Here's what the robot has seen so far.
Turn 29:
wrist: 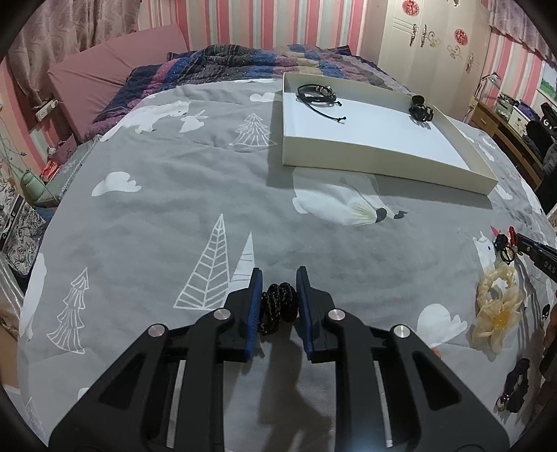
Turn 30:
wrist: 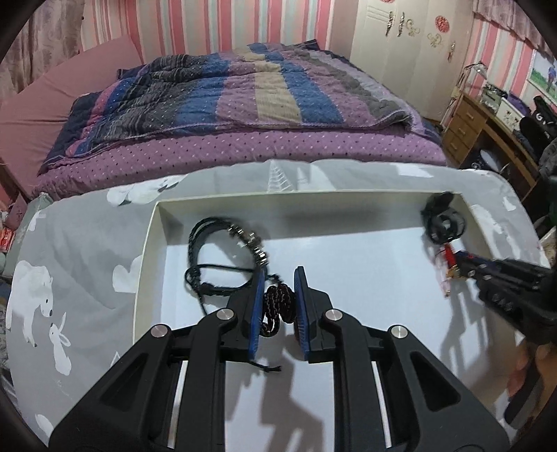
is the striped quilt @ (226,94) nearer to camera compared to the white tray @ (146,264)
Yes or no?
no
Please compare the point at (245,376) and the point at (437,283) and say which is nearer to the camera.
The nearer one is the point at (245,376).
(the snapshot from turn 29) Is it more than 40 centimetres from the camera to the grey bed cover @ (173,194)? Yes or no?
no
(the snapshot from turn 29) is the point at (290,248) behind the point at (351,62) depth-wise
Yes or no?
no
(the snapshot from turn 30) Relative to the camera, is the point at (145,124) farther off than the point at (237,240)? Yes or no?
yes
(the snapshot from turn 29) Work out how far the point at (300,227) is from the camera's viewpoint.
Somewhere near 16.7 centimetres.
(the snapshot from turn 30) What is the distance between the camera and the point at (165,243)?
Roughly 16.5 centimetres from the viewpoint.
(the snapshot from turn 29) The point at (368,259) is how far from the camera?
Its depth is about 15.2 centimetres.
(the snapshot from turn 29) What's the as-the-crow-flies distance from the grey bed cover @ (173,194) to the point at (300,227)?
Estimated: 11.7 centimetres.
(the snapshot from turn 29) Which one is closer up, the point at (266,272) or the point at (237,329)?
Going with the point at (237,329).
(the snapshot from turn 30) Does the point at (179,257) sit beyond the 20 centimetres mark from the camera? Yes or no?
no
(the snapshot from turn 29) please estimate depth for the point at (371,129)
I'd estimate 27.0 centimetres.
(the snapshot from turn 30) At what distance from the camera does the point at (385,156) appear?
76.4 centimetres.
